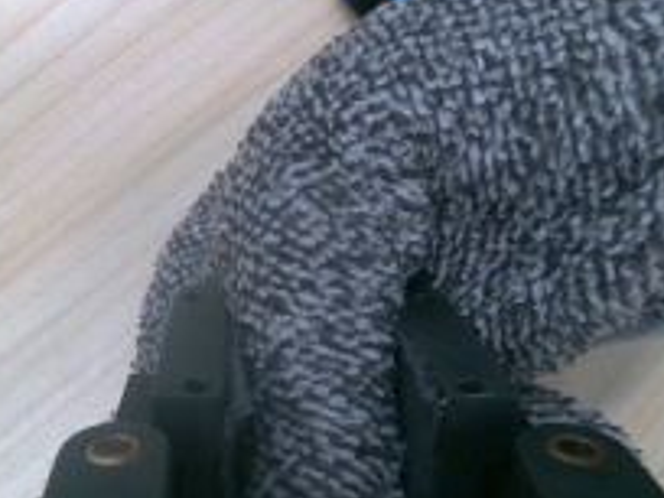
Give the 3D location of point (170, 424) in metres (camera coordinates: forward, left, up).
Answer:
(0.069, 0.016, -0.018)

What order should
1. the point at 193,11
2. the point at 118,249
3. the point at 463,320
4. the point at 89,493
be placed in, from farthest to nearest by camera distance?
the point at 193,11
the point at 118,249
the point at 463,320
the point at 89,493

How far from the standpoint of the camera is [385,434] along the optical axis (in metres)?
0.078

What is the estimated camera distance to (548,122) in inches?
3.24

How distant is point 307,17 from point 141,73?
0.131 ft

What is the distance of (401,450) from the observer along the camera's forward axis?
78mm

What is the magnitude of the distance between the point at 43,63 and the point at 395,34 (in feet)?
0.335

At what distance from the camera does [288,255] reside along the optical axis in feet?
0.275

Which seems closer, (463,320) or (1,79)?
(463,320)

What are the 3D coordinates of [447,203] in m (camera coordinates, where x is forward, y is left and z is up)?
(0.085, -0.013, 0.005)

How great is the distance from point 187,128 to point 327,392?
0.094 meters

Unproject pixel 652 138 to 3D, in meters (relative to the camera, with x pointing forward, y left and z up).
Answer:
(0.080, -0.033, 0.012)

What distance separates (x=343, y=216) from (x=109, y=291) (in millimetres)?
75

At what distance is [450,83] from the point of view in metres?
0.083

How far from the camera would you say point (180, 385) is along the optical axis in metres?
0.071

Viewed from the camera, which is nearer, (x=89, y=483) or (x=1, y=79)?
(x=89, y=483)

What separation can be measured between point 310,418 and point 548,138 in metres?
0.041

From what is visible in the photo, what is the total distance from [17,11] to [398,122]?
0.123 meters

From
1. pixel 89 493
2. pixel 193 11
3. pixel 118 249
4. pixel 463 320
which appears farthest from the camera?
pixel 193 11

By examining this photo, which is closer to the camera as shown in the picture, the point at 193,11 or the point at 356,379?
the point at 356,379

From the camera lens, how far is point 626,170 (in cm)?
8.2

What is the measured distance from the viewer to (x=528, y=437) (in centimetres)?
7.2

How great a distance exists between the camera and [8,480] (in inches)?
4.98
